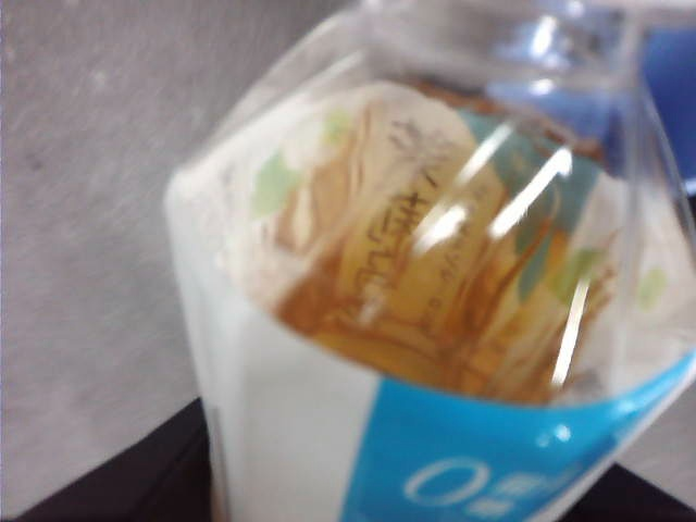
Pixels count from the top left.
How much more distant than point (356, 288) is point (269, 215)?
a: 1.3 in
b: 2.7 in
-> a
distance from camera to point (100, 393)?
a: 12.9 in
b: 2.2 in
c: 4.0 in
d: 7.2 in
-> a
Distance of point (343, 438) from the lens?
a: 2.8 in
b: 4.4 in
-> a
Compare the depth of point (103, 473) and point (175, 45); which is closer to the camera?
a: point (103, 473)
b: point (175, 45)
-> a
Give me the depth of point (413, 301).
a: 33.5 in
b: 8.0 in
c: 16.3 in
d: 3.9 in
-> b
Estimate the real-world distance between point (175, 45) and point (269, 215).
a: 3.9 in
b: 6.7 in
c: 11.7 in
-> b
